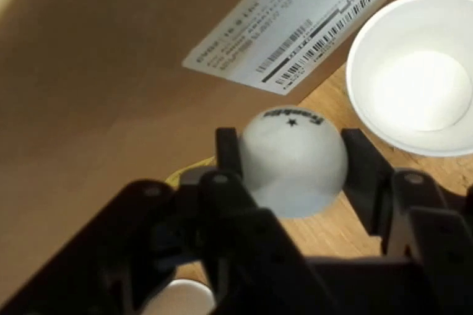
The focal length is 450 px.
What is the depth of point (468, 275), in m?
0.082
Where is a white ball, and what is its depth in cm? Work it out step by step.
Location: (293, 150)
Opposite edges: (288, 107), (301, 217)
Size in pixels = sqrt((301 - 288)^2 + (217 - 107)^2) = 111 px
Physical size: about 3.9 cm
Distance from the camera = focal length * physical size / size in pixels = 450 * 3.9 / 111 = 15.8 cm
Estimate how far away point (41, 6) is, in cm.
9.5
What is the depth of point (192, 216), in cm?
11.8
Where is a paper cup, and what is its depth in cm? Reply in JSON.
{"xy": [441, 75], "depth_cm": 31.1}
